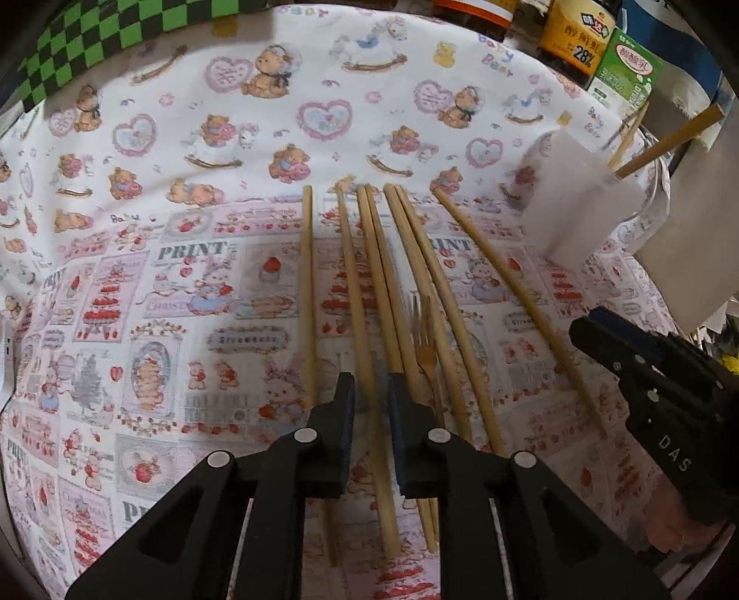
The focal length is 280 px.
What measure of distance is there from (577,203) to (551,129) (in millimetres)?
80

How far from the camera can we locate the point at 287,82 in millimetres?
125

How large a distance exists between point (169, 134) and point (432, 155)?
0.629 ft

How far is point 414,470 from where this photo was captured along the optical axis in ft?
0.228

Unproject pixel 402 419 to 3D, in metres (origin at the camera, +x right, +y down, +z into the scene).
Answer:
(0.012, 0.038, 0.090)

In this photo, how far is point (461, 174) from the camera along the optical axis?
8.50 inches

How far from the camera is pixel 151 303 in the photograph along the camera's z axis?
0.137 m

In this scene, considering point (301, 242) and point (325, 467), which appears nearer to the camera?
point (325, 467)

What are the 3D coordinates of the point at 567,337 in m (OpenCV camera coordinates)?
(0.145, 0.022, 0.169)

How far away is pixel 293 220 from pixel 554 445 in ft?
0.734

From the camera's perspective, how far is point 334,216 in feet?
0.639

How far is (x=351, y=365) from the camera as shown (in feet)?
0.455

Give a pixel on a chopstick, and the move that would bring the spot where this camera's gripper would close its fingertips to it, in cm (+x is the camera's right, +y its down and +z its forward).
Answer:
(358, 318), offset (-0.5, -2.9, 2.0)

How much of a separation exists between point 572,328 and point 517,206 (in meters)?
0.167

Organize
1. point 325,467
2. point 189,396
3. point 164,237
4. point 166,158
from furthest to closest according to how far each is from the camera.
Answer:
1. point 164,237
2. point 166,158
3. point 189,396
4. point 325,467

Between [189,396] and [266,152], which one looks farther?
[266,152]

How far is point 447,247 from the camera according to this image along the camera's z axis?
195 mm

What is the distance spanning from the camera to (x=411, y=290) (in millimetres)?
168
